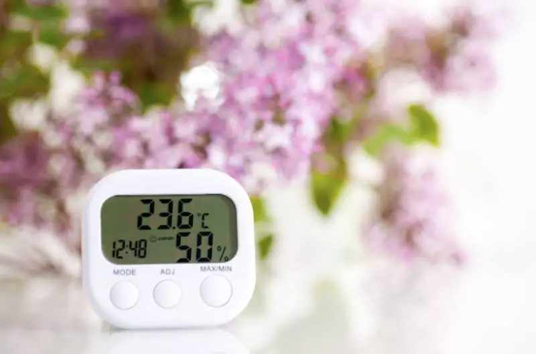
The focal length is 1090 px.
distance camera the white plastic casing at (153,272)
(A) 13.1 centimeters
(B) 26.8 centimeters
(C) 38.4 centimeters
(D) 18.7 centimeters
C

Let me know the depth of the digital thermometer at (168,248).
(A) 38.9 centimeters
(B) 63.2 centimeters
A

Of the two, the point at (290,90) and the screen bezel at (173,196), which one is farther back?
(A) the point at (290,90)
(B) the screen bezel at (173,196)
A

What's the spatial distance between the screen bezel at (173,196) and the point at (350,257)?
(A) 40.2 centimeters
(B) 8.7 centimeters
(C) 18.7 centimeters
(D) 4.0 centimeters
C

What is the depth value of the point at (350,257)?
(A) 55.7 centimeters
(B) 27.2 centimeters
A

What's the straight distance from the digital thermometer at (168,248) over to the white plastic casing at (153,272)?
1.1 centimeters

